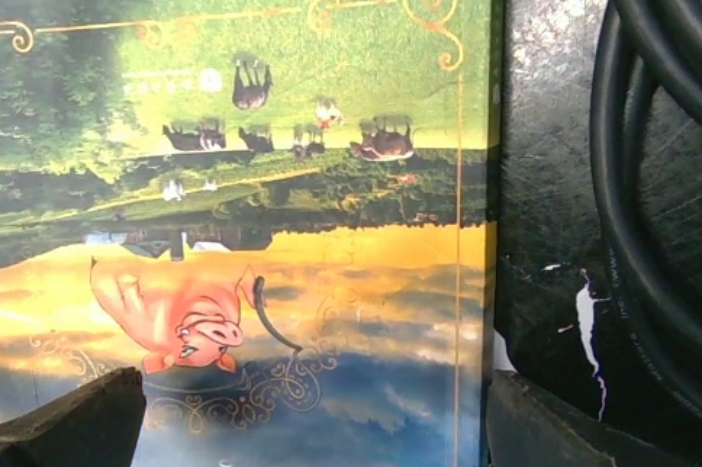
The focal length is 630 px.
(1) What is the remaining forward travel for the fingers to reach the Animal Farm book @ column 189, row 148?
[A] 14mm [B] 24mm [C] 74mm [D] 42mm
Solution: D
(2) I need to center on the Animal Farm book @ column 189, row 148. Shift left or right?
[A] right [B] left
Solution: B
